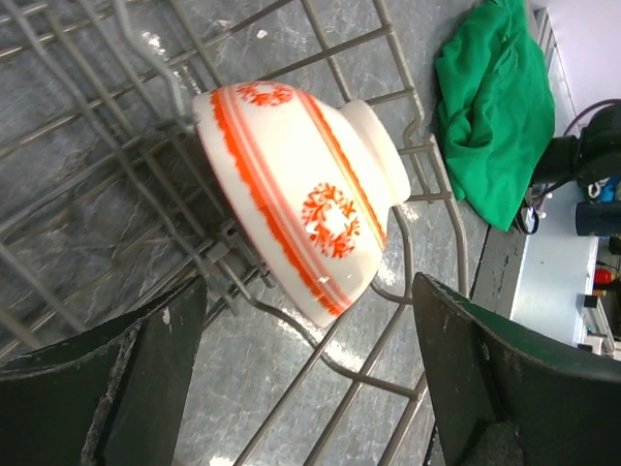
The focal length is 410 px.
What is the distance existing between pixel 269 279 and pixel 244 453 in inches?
3.88

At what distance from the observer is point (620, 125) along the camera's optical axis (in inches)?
18.18

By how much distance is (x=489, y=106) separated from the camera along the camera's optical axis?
39.9 cm

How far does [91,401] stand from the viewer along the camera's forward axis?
0.236ft

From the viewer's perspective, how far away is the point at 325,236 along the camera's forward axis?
13.6 centimetres

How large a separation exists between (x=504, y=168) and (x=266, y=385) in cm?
38.0

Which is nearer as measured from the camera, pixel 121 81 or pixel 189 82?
pixel 121 81

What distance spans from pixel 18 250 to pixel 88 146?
0.168ft

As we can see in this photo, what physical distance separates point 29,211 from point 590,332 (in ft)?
3.515

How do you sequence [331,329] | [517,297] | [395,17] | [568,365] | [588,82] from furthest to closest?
[588,82]
[517,297]
[395,17]
[331,329]
[568,365]

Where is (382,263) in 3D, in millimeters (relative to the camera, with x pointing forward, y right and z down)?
(332, 59, 25)

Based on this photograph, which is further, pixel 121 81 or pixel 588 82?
pixel 588 82

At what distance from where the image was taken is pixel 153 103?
0.190 m

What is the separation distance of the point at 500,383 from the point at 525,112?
50.0 cm

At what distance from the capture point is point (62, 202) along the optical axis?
0.168 metres

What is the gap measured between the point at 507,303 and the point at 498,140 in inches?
8.40

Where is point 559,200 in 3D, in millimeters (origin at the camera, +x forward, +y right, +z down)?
(710, 442, -57)

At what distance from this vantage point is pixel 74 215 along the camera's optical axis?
171 millimetres

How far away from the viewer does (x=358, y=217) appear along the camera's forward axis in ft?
0.470

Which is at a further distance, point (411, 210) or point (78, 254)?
point (411, 210)

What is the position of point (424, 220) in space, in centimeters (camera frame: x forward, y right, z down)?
(38.1, 10.7, -1.2)

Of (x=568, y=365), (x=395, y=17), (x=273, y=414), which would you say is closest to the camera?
(x=568, y=365)

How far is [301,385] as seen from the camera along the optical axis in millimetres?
266
